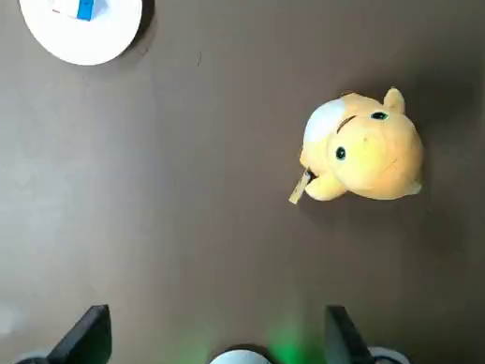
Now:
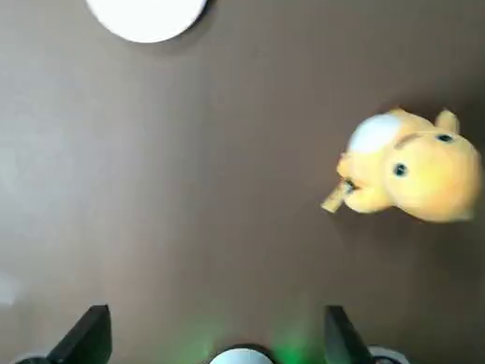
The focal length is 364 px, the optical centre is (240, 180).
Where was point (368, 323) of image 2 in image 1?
[358, 309]
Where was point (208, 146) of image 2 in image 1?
[170, 156]
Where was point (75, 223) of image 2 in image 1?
[56, 247]
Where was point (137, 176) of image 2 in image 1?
[107, 194]
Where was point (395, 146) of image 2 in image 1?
[337, 131]
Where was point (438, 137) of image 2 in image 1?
[371, 115]
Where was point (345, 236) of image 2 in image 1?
[320, 226]
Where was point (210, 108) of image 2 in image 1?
[166, 119]
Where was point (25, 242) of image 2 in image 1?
[12, 272]
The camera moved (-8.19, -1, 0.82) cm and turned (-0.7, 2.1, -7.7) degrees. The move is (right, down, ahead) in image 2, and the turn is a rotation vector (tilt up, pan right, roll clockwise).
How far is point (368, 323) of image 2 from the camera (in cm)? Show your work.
Same point in image 1: (358, 309)
Lens distortion: small
Without the rotation = (358, 309) rotated by (0.7, -2.1, 7.7) degrees = (325, 316)
Shift in x = 325 − 368 = -43 px
Pixels from centre = 325 − 240 = 85 px
Depth = (focal length × move right − pixels from centre × move ahead) / shift = (364 × (-8.19) − 85 × 0.82) / (-43) = (-2981.16 − 69.7) / (-43) = -3050.86 / (-43) = 71.0 cm
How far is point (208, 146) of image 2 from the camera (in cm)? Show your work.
Same point in image 1: (170, 156)
Lens distortion: small
Without the rotation = (170, 156) rotated by (0.7, -2.1, 7.7) degrees = (160, 141)
Shift in x = 160 − 208 = -48 px
Pixels from centre = 160 − 240 = -80 px
Depth = (focal length × move right − pixels from centre × move ahead) / shift = (364 × (-8.19) − (-80) × 0.82) / (-48) = (-2981.16 − (-65.6)) / (-48) = -2915.56 / (-48) = 60.7 cm
